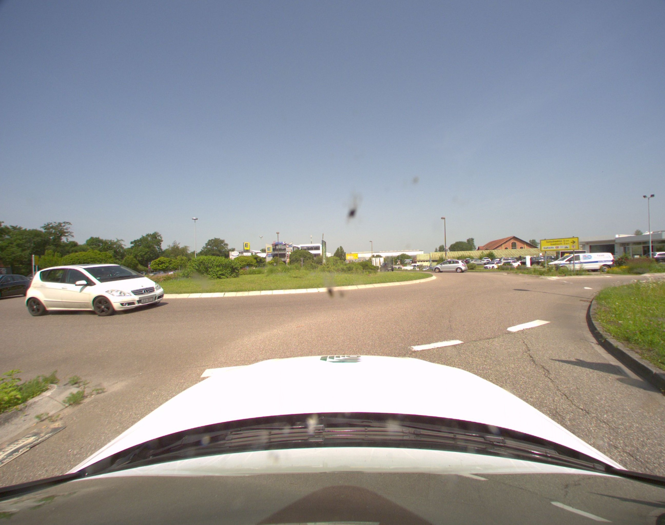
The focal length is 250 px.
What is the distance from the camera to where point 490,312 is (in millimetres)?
6863

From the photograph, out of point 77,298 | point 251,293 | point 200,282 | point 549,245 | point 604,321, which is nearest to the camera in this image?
point 604,321

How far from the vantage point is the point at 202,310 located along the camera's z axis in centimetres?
769

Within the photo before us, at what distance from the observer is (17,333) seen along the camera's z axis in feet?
19.4

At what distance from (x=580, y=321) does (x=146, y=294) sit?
499 inches

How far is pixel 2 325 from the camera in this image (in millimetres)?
6819

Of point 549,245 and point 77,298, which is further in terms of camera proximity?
point 549,245

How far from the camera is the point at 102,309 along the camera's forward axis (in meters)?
7.51

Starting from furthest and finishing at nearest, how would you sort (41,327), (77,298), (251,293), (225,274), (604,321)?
(225,274), (251,293), (77,298), (41,327), (604,321)

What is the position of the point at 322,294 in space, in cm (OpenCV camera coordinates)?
(-60, 139, 1052)

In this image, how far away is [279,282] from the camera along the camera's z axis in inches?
555

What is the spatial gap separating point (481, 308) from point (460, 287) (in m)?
5.32

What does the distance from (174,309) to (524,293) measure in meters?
13.0

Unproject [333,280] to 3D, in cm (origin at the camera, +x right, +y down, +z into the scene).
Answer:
(-22, 112, 1432)

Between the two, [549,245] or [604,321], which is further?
[549,245]

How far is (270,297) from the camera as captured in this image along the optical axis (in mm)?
9911

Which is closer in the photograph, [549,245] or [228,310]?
[228,310]

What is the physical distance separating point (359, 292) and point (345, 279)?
4463 millimetres

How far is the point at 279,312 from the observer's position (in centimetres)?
719

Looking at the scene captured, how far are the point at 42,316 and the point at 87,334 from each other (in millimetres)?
4234

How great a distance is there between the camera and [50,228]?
64.4 m

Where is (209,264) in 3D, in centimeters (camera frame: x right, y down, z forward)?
(-922, 22, 1800)

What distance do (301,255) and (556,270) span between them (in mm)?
46676
